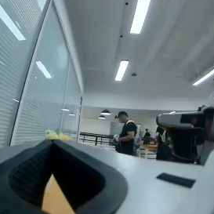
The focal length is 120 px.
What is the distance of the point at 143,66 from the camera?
4269mm

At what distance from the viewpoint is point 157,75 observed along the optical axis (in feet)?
15.874

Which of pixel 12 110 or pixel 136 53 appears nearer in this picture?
pixel 12 110

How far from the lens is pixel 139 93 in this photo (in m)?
4.874

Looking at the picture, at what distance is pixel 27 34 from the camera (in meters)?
0.512

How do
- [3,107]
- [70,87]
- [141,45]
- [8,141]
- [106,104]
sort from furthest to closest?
1. [106,104]
2. [141,45]
3. [70,87]
4. [8,141]
5. [3,107]

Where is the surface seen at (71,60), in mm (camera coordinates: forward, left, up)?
(1919, 576, 814)

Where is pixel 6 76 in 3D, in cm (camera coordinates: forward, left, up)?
(40.6, 46.7, 13.6)

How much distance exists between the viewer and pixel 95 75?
4501mm

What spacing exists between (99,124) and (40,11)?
5455mm

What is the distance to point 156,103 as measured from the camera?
490.2 centimetres

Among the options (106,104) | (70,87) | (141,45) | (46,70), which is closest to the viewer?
(46,70)

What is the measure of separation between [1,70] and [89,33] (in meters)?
2.737

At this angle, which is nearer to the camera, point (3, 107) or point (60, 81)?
point (3, 107)

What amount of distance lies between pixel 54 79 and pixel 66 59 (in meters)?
0.625

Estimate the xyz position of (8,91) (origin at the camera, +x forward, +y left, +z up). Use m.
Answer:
(0.437, 0.477, 0.062)

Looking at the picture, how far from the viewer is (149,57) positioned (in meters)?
3.778

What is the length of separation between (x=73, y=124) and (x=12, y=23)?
2526 mm

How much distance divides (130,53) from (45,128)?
3363mm

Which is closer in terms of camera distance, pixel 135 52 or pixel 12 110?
pixel 12 110

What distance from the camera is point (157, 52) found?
356.6 cm

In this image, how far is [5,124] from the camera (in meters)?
0.452

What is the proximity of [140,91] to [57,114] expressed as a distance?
4149 millimetres
